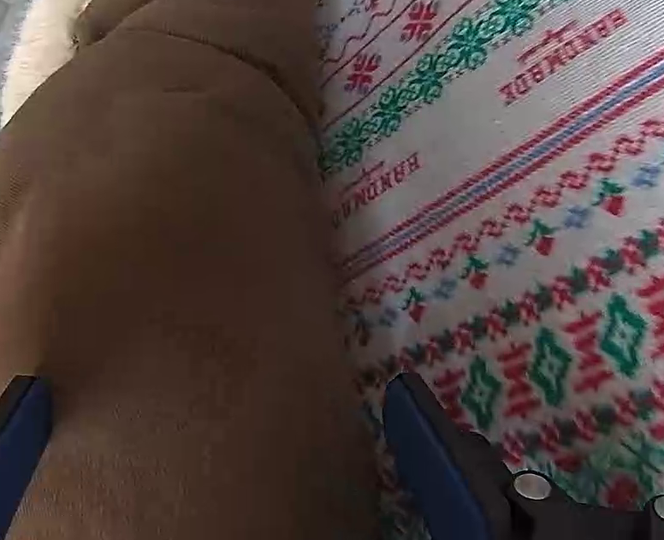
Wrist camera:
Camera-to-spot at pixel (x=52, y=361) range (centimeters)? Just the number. 9.9
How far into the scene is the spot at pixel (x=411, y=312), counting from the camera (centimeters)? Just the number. 14.3
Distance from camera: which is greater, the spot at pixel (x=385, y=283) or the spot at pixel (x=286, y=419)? spot at pixel (x=385, y=283)
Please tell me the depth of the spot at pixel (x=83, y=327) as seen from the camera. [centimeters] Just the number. 10.2
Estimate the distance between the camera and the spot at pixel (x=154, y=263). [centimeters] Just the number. 11.0
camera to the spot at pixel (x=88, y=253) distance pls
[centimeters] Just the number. 10.6
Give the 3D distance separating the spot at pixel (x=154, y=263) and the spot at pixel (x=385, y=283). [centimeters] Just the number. 6.9
